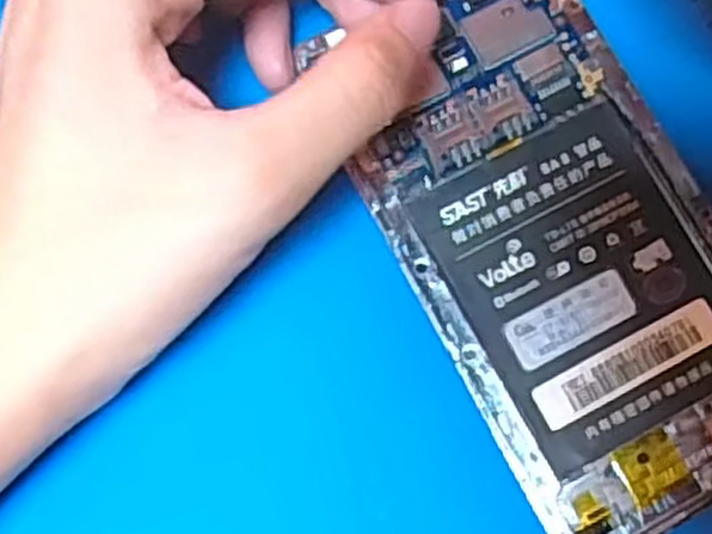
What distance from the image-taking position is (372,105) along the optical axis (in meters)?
0.183

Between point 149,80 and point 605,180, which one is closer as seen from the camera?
point 149,80

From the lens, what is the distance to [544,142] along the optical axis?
8.69 inches

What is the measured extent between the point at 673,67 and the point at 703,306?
61 mm

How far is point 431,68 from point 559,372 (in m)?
0.079

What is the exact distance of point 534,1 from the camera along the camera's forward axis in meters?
0.227

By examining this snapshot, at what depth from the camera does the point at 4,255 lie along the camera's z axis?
0.187m

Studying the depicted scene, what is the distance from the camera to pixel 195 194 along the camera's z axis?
179mm

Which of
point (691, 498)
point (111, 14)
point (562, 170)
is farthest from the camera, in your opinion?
point (562, 170)

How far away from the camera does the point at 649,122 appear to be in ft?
0.717

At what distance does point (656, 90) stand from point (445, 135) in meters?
0.054

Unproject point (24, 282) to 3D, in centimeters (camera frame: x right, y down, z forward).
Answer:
(-6.1, 0.3, 18.5)

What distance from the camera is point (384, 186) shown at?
0.220 m

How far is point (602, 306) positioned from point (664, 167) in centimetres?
3.6

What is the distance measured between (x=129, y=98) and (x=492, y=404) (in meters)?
0.098

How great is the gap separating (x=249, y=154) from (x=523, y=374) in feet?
0.262

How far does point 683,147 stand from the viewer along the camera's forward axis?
221 mm

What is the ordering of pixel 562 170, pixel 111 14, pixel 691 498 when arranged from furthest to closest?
1. pixel 562 170
2. pixel 691 498
3. pixel 111 14

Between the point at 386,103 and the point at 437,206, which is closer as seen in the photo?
the point at 386,103

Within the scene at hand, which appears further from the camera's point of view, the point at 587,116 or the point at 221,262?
the point at 587,116

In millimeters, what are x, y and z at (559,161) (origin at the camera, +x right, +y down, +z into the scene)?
(49, -25, 221)

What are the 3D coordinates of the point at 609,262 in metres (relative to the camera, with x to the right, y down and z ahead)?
(0.060, -0.001, 0.213)

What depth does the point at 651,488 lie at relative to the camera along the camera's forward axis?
0.200 meters
